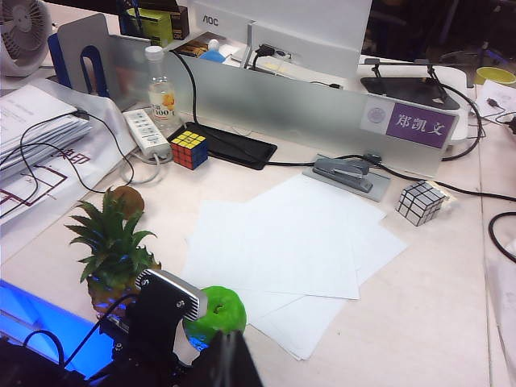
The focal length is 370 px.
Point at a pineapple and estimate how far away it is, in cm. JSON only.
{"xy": [117, 260], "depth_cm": 45.4}
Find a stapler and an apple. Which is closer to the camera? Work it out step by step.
Stapler: at (350, 172), depth ≈ 80.2 cm
Apple: at (226, 316), depth ≈ 44.4 cm
Comparison: 44.4 < 80.2
Closer: apple
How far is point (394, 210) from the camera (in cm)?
76.8
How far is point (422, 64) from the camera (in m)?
1.108
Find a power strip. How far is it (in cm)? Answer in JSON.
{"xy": [147, 136], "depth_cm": 85.8}
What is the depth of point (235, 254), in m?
0.661
